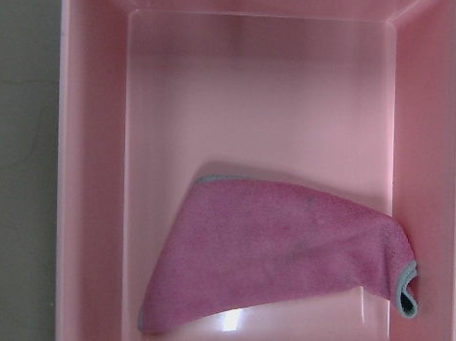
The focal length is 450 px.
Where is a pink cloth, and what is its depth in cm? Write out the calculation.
Location: (250, 242)
Edges: (160, 257), (407, 240)
Size in the image = sqrt((407 - 160)^2 + (257 - 240)^2) = 248 px
Actual size ≈ 19.2 cm
Depth = focal length * actual size / size in the image = 450 * 19.2 / 248 = 34.8 cm
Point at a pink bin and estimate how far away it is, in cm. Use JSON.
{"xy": [310, 70], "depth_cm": 37.2}
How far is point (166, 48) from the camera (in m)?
0.36
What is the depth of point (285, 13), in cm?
36.4
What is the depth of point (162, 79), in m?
0.36
